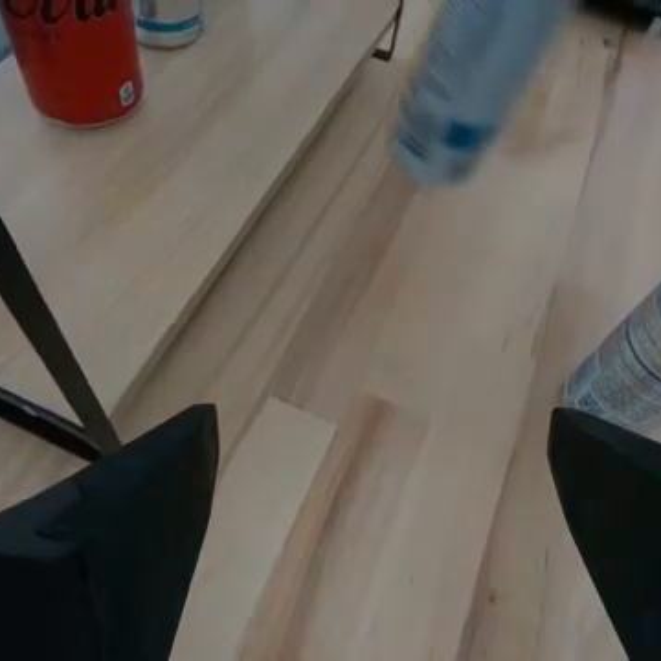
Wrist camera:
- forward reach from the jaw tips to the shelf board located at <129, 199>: 24 cm
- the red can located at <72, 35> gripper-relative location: left by 15 cm, up by 10 cm, forward by 24 cm
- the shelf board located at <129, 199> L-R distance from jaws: left by 13 cm
